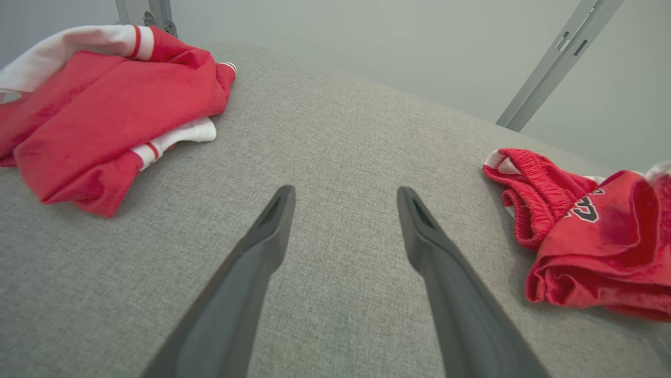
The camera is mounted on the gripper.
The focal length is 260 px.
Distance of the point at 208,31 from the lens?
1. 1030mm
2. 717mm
2
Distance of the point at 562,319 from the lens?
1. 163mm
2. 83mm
1
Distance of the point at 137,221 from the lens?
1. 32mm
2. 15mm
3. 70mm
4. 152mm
4
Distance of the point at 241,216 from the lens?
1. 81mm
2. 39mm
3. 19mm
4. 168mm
4
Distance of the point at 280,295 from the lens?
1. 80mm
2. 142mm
2
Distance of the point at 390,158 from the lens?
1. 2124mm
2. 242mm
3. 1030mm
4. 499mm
2
